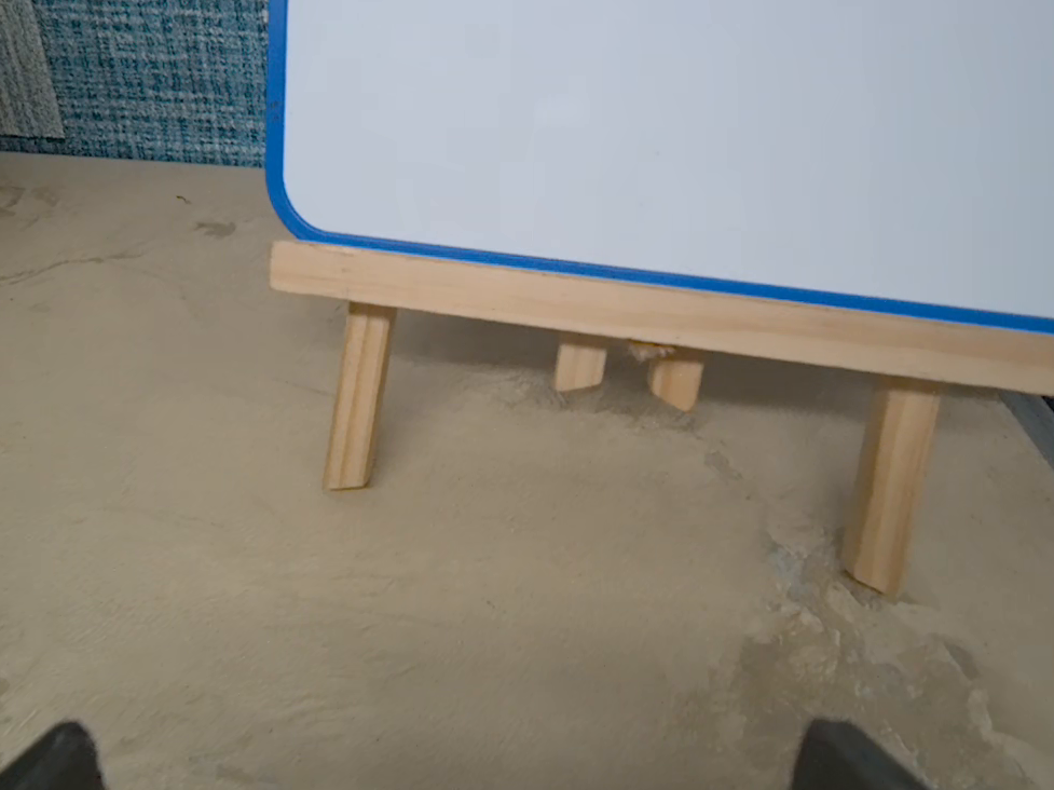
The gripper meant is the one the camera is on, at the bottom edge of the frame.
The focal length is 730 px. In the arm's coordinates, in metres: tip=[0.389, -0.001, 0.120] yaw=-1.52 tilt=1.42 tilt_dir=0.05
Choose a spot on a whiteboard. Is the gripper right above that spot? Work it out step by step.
Whiteboard: at (979, 21)
Where the gripper would land: below the picture
Error right in the picture: about 0.131 m
Error up in the picture: about 0.153 m
Picture right, in the arm's axes = (cos(yaw), sin(yaw)) = (cos(-1.52), sin(-1.52)) = (0.051, -0.999)
Picture up, in the arm's axes = (-sin(yaw), cos(yaw)) = (0.999, 0.051)
Move = error right * picture right + error up * picture up = 0.131 * (0.051, -0.999) + 0.153 * (0.999, 0.051) = (0.160, -0.123) m
New position = tip + move = (0.389, -0.001) + (0.160, -0.123) = (0.549, -0.124) m
Length of the move = sqrt(0.160^2 + (-0.123)^2) = 0.202 m
Lined up (within 0.02 m)? 0.202 >= 0.02, so no
